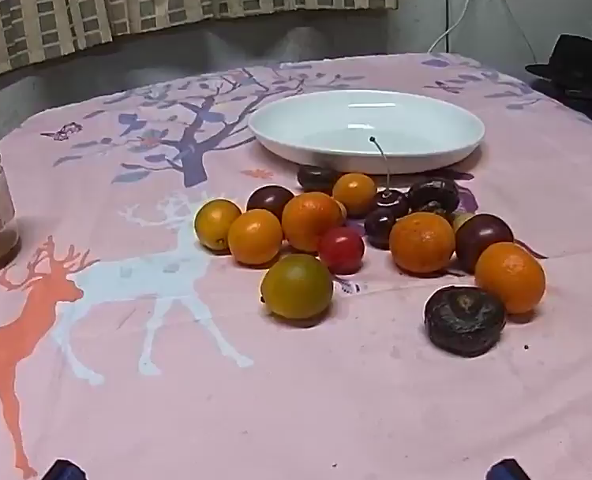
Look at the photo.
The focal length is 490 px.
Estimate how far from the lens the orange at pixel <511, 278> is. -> 26.1 centimetres.
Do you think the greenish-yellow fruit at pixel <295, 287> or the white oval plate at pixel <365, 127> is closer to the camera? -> The greenish-yellow fruit.
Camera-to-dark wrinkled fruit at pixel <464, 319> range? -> 24.8 centimetres.
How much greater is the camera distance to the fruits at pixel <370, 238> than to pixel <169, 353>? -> 8.4 centimetres.
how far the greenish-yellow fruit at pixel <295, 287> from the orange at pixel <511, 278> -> 12.5 centimetres.
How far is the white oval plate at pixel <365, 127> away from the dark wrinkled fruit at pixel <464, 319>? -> 37.7 centimetres.
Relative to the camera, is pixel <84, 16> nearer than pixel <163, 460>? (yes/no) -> No.
